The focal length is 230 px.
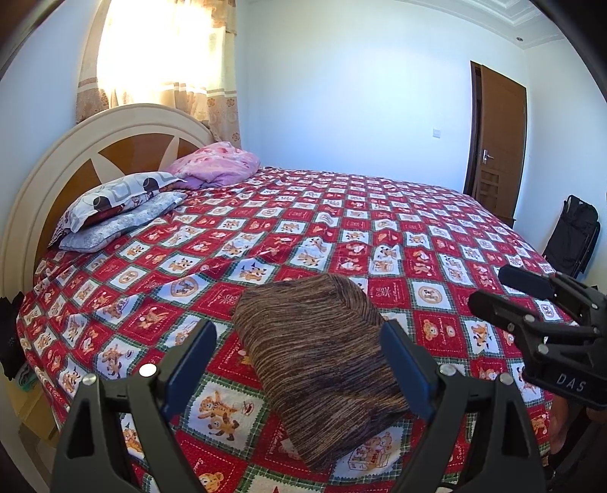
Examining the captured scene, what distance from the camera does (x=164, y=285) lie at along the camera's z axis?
0.385 m

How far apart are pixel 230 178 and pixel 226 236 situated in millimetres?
659

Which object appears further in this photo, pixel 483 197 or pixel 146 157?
pixel 483 197

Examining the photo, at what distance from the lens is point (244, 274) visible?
17.87 inches

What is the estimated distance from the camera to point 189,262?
49.3 centimetres

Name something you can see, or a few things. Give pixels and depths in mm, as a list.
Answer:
- bed (379, 228): 678 mm
- pink pillow (220, 163): 1185 mm

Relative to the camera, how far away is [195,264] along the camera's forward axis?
0.487 meters

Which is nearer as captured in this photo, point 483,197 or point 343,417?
point 343,417

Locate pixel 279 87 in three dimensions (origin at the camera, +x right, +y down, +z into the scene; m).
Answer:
(-0.189, -1.848, 2.015)

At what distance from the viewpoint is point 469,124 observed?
169.5cm

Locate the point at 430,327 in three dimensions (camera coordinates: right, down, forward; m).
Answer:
(0.219, 0.113, 0.324)

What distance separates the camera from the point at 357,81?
1.831 metres

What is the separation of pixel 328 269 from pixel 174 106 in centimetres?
147.3

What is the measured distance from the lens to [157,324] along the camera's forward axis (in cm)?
31.1

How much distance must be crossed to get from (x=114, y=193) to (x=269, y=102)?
2.140m

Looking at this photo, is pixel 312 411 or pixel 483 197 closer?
pixel 312 411

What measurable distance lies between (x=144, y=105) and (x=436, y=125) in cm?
257.8

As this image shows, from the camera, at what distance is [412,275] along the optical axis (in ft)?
1.486
